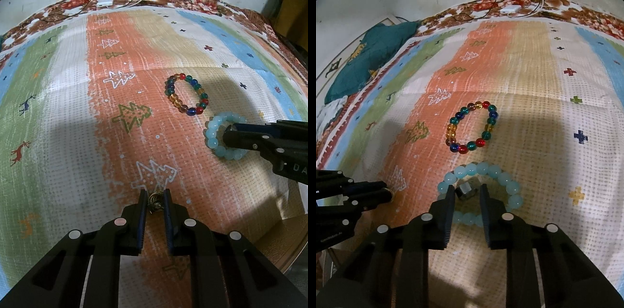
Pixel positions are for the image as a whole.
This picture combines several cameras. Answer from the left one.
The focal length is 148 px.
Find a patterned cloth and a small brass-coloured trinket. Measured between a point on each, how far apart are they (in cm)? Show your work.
Patterned cloth: at (55, 144), depth ~ 12.9 cm
Small brass-coloured trinket: at (156, 201), depth ~ 12.1 cm
Offset across the image ~ 11.7 cm
Depth offset = 12.9 - 12.1 = 0.8 cm
Distance = sqrt(offset across the image**2 + depth offset**2) = sqrt(11.7**2 + 0.8**2) = 11.7 cm
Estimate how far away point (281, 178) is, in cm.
14.3
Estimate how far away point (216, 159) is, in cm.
14.3
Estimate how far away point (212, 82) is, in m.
0.187
